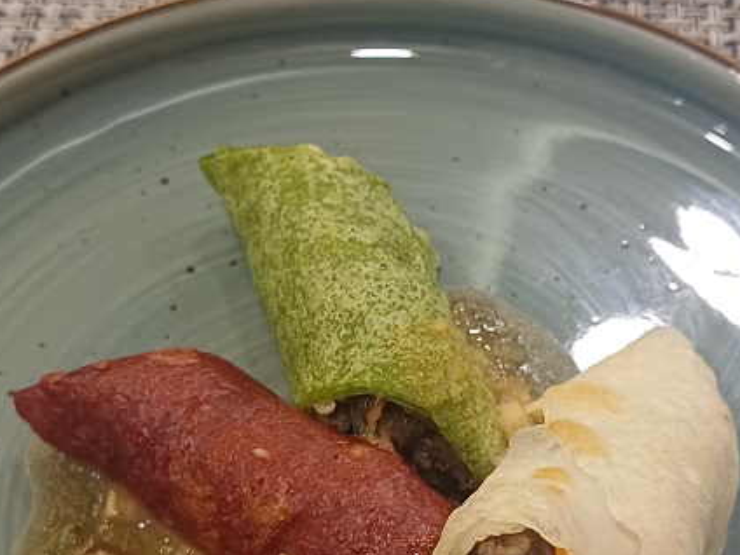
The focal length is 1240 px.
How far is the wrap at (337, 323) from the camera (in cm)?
22.9
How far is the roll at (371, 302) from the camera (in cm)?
22.9
